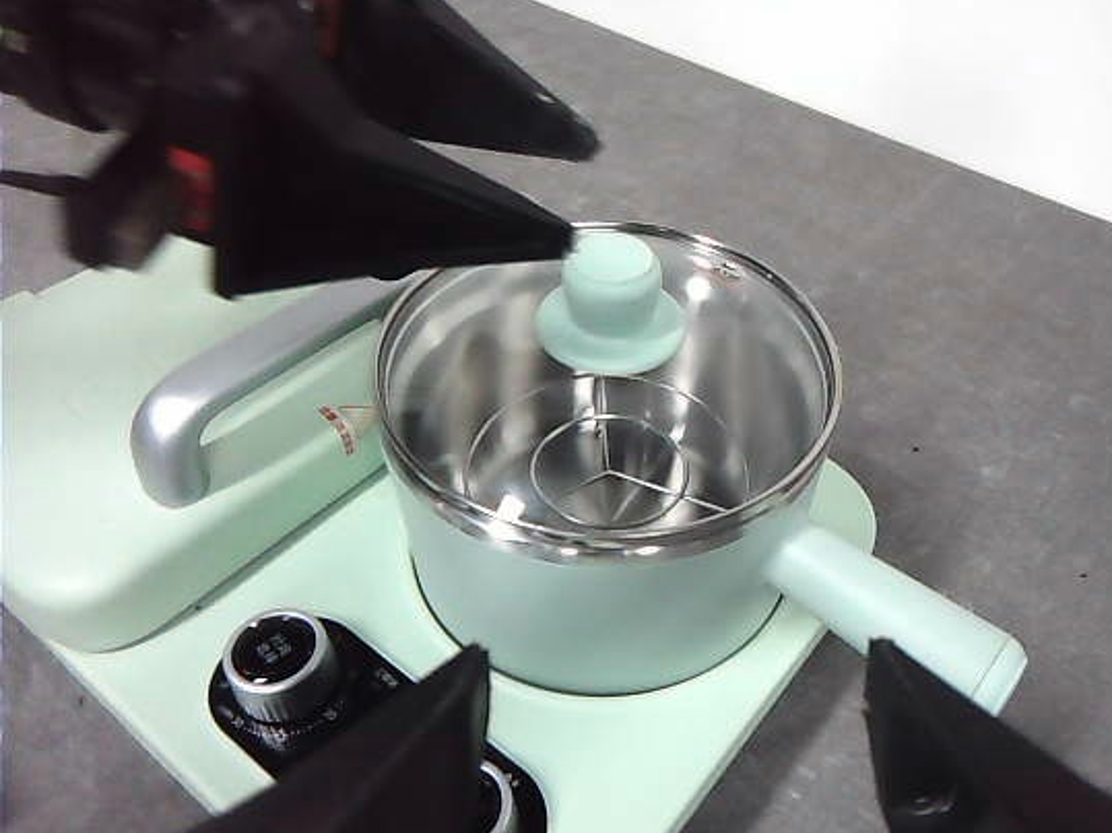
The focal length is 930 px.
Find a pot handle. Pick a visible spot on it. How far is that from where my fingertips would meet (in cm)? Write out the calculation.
Where the fingertips would meet: pixel (683, 673), depth ≈ 12.3 cm
Pot handle: pixel (851, 588), depth ≈ 29.5 cm
Ahead = object depth - fingertip depth = 29.5 - 12.3 = 17.2 cm
Right of the fingertips ≈ 5.4 cm
Down from the fingertips ≈ 1.4 cm
Straight-line distance = √(ahead² + right² + down²) = √(17.2² + 5.4² + 1.4²) = 18.1 cm
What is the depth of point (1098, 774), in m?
0.382
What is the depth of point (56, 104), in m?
0.231
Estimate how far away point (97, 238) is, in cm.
20.9
